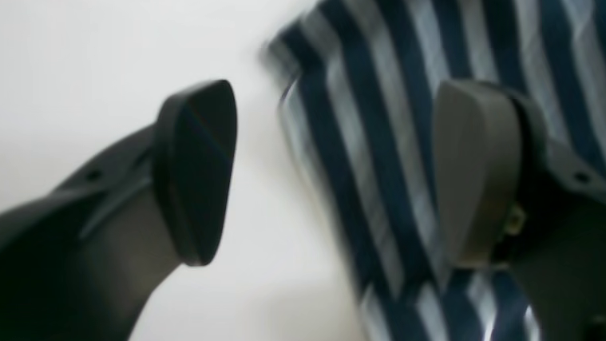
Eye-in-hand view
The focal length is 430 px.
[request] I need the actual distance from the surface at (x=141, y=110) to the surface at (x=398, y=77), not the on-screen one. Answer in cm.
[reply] 16.1 cm.
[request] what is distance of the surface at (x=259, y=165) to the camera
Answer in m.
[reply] 0.266 m.
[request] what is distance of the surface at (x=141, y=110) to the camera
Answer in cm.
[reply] 28.2 cm.
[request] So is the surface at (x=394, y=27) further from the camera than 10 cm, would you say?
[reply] Yes.
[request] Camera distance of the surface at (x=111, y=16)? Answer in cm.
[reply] 27.9 cm.
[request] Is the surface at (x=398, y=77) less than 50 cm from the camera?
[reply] Yes.
